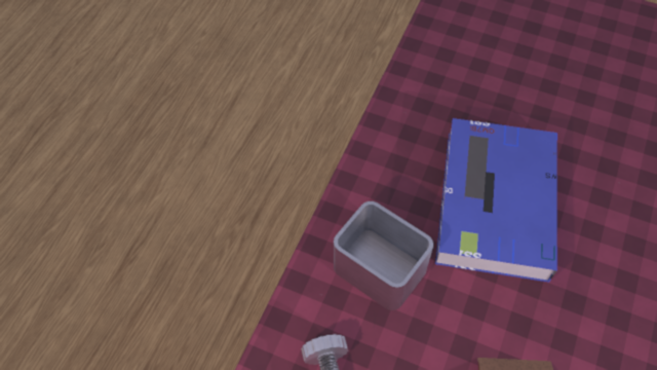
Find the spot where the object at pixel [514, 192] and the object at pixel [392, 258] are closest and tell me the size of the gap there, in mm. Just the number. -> 12
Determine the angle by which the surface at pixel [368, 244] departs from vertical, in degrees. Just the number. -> 90
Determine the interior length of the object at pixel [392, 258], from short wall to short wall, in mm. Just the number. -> 85
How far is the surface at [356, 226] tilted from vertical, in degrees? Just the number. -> 0
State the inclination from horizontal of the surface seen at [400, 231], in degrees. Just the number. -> 90
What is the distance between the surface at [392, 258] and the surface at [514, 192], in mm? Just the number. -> 166
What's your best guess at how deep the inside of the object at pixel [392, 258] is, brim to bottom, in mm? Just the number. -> 61
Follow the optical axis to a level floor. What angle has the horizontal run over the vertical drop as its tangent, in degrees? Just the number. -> 32
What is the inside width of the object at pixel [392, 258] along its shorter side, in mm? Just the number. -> 66
